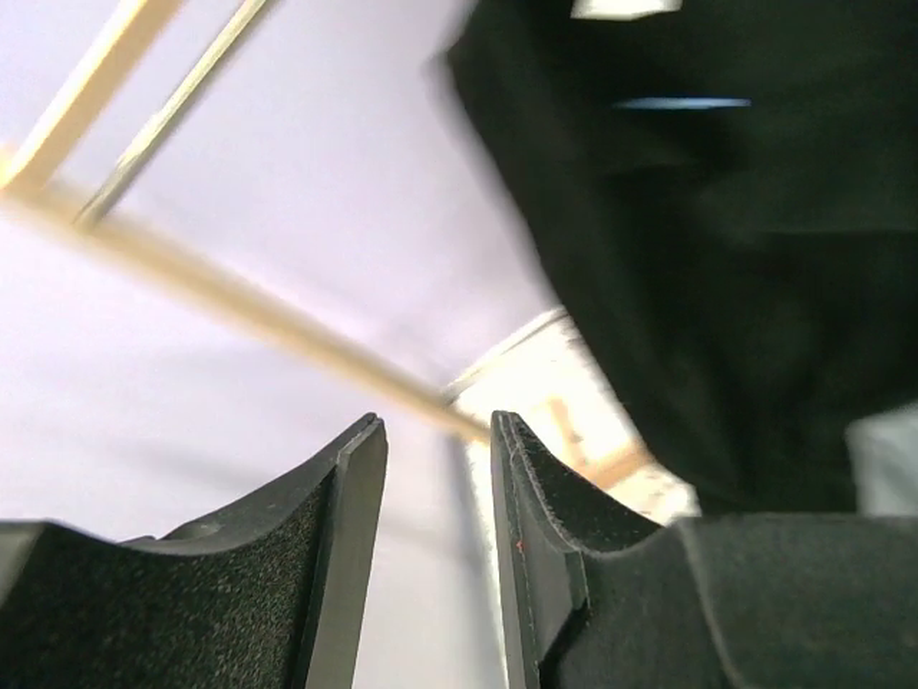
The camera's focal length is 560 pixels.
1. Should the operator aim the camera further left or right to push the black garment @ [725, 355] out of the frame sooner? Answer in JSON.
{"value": "left"}
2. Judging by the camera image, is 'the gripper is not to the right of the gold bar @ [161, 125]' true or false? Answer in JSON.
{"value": "false"}
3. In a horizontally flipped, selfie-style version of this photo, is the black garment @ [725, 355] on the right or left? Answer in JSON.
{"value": "left"}
